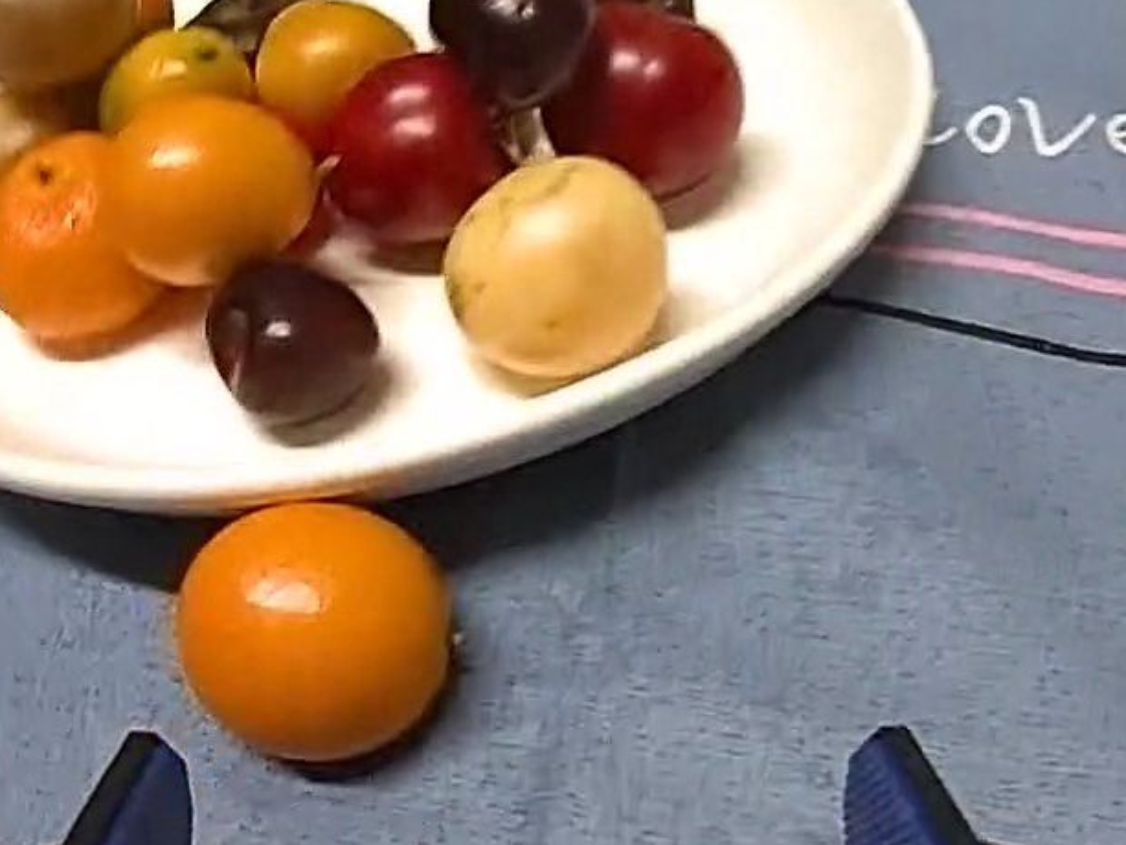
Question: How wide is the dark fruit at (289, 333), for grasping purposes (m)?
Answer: 0.030

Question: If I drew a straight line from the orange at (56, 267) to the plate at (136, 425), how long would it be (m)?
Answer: 0.036

